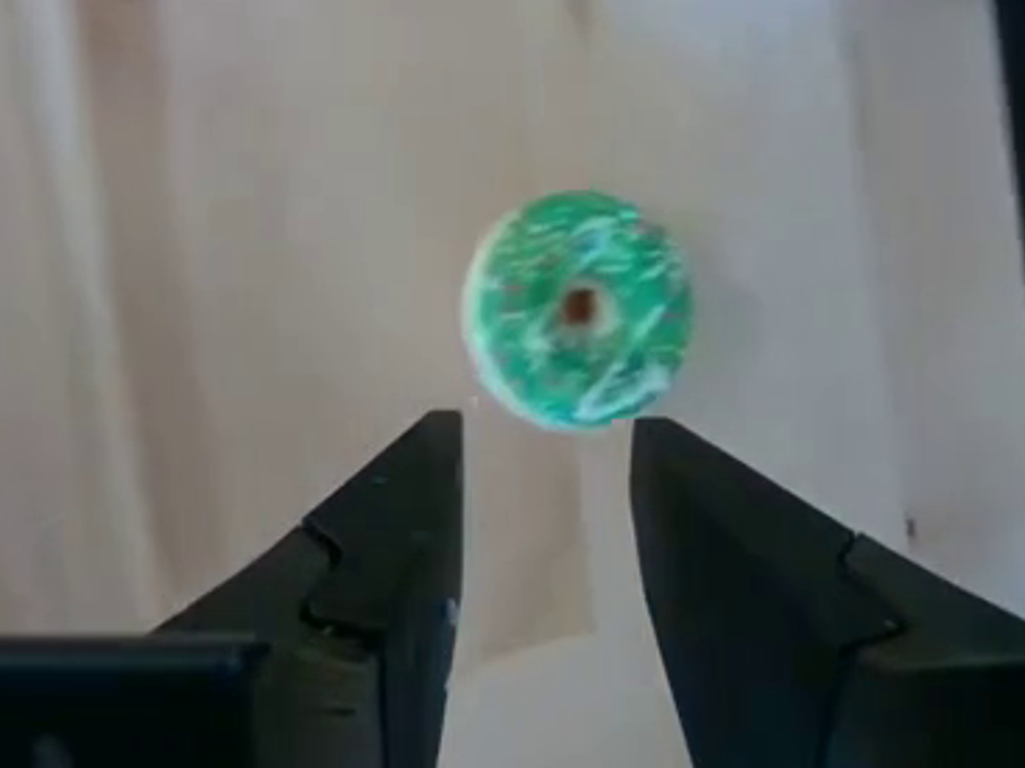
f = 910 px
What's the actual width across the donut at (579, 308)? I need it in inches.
2.0in
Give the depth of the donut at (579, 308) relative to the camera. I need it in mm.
191mm
